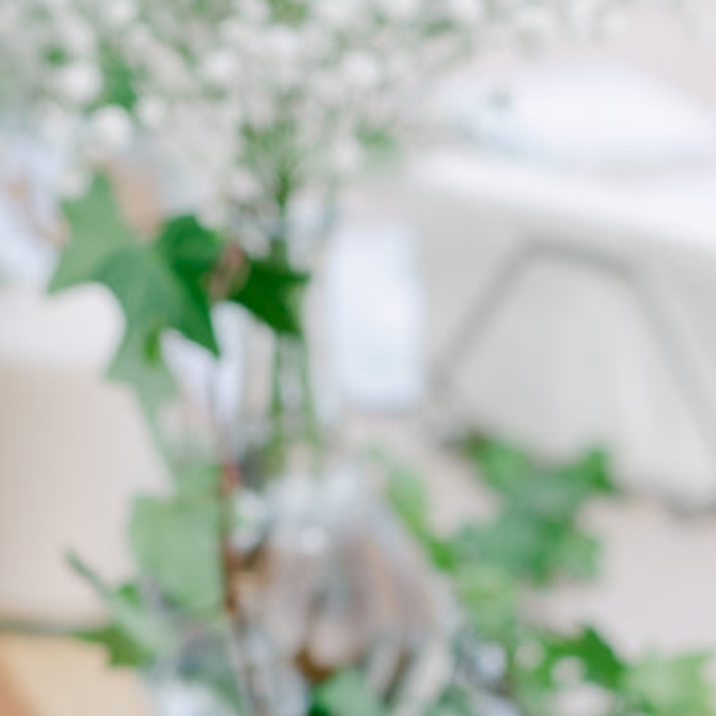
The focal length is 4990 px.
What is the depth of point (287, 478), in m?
1.604
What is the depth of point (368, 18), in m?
1.482
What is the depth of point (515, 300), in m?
1.774
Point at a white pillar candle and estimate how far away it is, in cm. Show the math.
Location: (43, 447)
Endpoints: (43, 291), (45, 618)
Span in the image = √((45 - 43)² + (618 - 291)²) = 327 px
Actual span ≈ 11.0 cm
Distance from the camera = focal length · actual span / span in the image = 4990 · 11.0 / 327 = 167.9 cm
